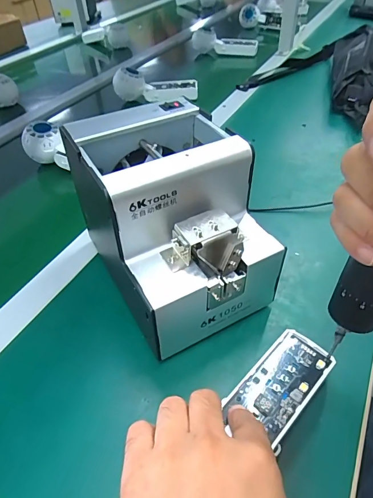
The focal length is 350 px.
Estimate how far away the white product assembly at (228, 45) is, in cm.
89.8
